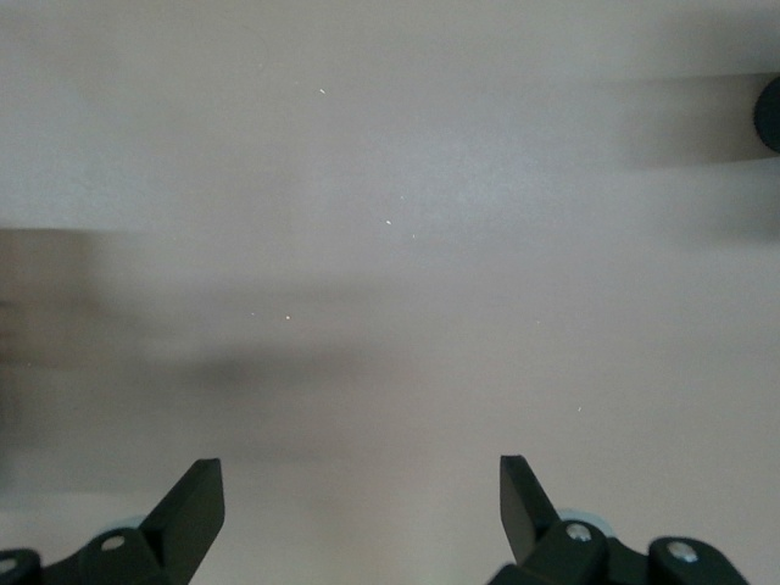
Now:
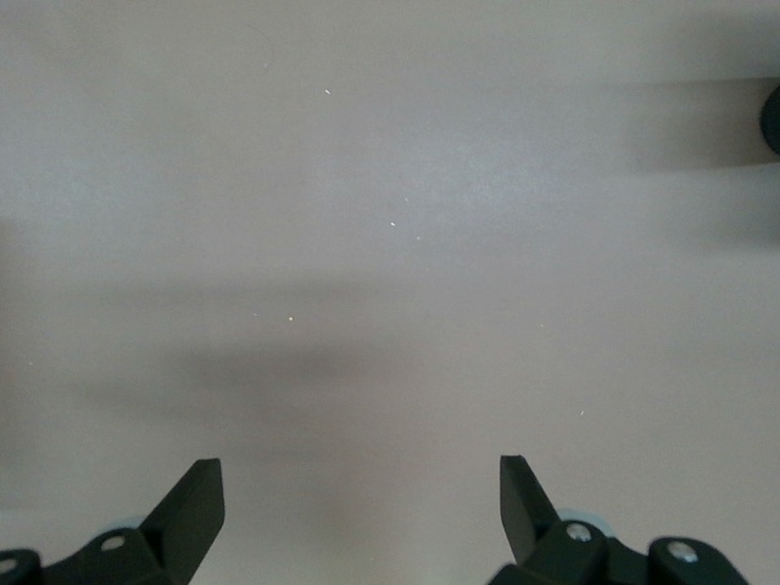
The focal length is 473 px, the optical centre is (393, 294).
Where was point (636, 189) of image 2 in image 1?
[631, 185]
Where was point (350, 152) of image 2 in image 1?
[345, 152]
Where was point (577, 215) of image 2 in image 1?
[571, 211]
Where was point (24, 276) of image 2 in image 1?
[23, 277]
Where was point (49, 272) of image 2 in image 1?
[47, 273]
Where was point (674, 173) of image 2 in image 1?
[668, 169]
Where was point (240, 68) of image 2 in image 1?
[235, 69]
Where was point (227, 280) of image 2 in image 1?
[224, 280]
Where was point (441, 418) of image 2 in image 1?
[439, 416]
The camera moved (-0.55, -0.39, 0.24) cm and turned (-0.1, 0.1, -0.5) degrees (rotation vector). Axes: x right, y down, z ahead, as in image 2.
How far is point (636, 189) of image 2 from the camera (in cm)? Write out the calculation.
Same point in image 1: (631, 185)
Lens distortion: small
Corrected for the turn = (631, 185) rotated by (0.1, -0.1, 0.5) degrees = (631, 186)
Shift in x = 631 − 636 = -5 px, too small to triangulate
Estimated depth ≈ 56.6 cm
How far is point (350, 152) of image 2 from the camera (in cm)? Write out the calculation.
Same point in image 1: (345, 152)
Lens distortion: small
Corrected for the turn = (345, 152) rotated by (0.1, -0.1, 0.5) degrees = (345, 151)
Shift in x = 345 − 350 = -5 px, too small to triangulate
Estimated depth ≈ 56.3 cm
